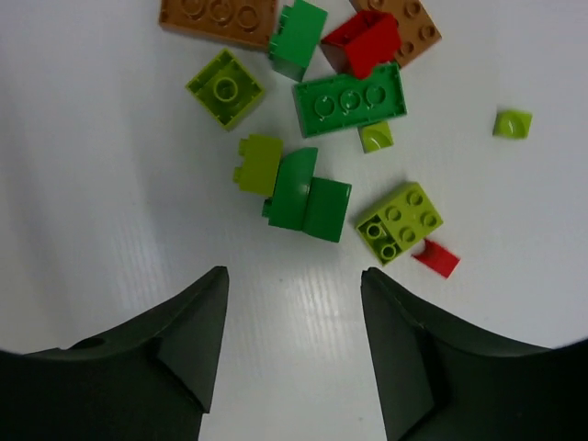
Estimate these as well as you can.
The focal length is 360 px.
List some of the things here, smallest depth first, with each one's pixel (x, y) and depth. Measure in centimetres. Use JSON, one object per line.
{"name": "lime green toy brick", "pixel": [292, 47], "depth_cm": 19.1}
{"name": "red toy brick", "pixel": [368, 39], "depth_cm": 19.1}
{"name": "lime green toy brick", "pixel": [328, 199], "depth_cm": 19.2}
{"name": "lime green toy brick", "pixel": [257, 175], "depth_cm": 19.8}
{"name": "lime green toy brick", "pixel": [287, 208], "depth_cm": 20.1}
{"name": "lime green toy brick", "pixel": [228, 91], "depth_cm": 20.7}
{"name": "brown toy brick", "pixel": [250, 24], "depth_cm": 21.1}
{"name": "lime green toy brick", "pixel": [342, 101], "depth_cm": 21.6}
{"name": "brown toy brick", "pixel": [417, 32], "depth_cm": 21.7}
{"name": "lime green toy brick", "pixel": [405, 217], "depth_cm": 22.1}
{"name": "lime green toy brick", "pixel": [377, 137], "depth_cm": 22.2}
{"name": "lime green toy brick", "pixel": [514, 124], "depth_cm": 22.9}
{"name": "red toy brick", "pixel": [436, 257], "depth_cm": 23.1}

